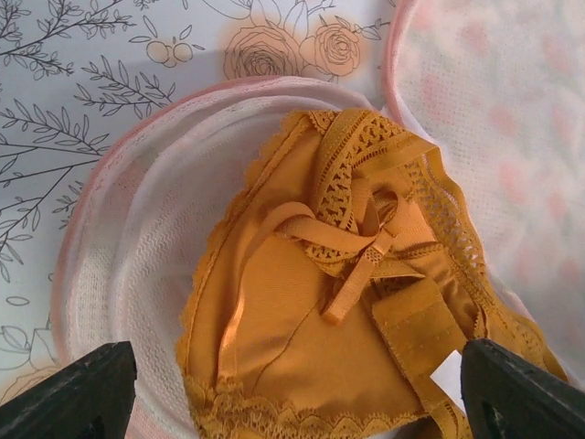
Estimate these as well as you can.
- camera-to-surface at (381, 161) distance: 159 mm.
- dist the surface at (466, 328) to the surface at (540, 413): 122 mm.
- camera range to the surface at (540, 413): 65 mm.
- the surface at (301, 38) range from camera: 191 mm.
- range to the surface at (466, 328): 179 mm.
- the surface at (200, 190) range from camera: 171 mm.
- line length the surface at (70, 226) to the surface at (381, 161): 127 mm.
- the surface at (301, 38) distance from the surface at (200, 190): 89 mm.
